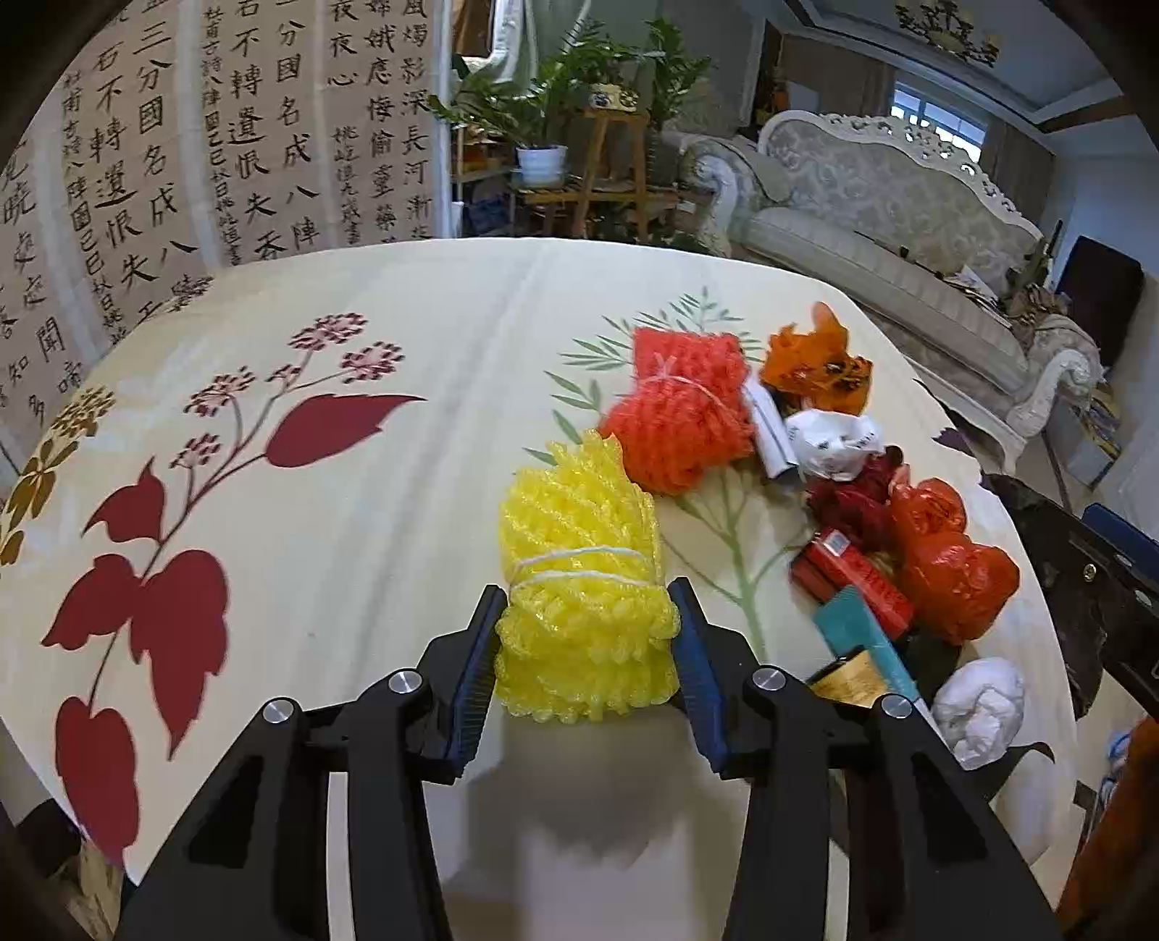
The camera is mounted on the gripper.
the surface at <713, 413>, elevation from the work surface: 3.9cm.
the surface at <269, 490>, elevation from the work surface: 0.0cm.
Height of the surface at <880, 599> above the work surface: 2.1cm.
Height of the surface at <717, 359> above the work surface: 5.1cm.
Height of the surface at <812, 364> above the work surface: 4.0cm.
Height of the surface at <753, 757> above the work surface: 6.3cm.
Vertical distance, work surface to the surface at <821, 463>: 2.4cm.
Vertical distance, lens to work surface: 13.5cm.
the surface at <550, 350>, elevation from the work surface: 0.0cm.
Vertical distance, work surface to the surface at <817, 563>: 1.7cm.
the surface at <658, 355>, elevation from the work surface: 4.8cm.
